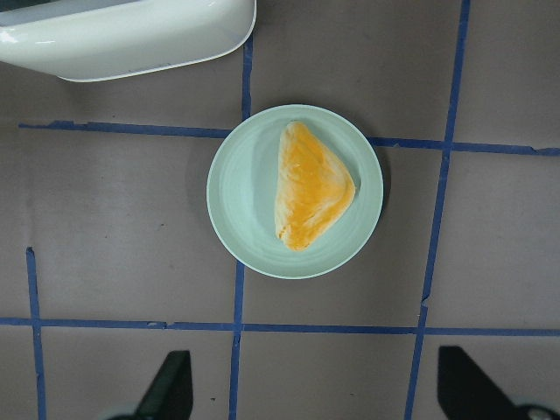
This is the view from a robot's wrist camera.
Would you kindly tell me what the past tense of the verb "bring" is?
The past tense of "bring" is "brought".
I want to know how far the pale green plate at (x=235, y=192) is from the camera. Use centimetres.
46.6 cm
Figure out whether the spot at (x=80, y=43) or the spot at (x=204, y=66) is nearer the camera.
The spot at (x=80, y=43)
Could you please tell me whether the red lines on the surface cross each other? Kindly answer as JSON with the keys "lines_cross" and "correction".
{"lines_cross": true, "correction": "The lines are blue, not red."}
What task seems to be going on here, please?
Picking up or placing a folded yellow item on a plate
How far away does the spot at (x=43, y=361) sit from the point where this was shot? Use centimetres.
50.7 cm
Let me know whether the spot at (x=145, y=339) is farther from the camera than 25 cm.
Yes
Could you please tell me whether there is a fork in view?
No, there isn't.
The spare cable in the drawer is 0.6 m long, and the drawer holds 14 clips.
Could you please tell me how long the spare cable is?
The spare cable is 0.6 m long.
